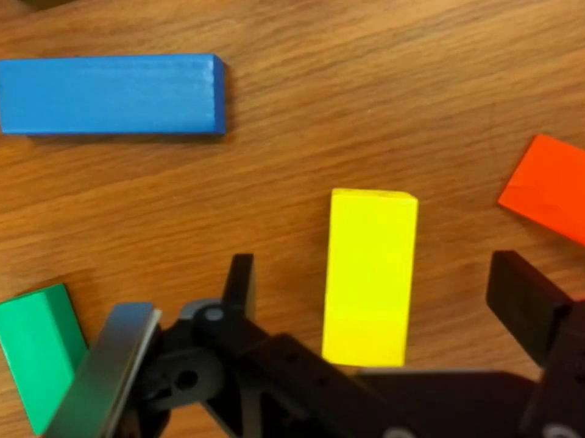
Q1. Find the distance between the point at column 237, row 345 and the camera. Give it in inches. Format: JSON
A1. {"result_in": 3.8}

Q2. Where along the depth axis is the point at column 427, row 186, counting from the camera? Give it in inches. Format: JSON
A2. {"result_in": 6.8}

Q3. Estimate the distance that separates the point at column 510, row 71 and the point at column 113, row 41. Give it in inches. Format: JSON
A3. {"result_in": 6.2}

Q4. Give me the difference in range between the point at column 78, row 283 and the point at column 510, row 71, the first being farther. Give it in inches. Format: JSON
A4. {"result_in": 1.4}

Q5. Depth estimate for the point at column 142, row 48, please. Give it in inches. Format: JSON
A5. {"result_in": 7.3}

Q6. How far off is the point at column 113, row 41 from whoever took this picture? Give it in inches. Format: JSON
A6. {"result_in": 7.3}

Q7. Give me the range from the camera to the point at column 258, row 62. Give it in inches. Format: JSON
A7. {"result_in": 7.0}

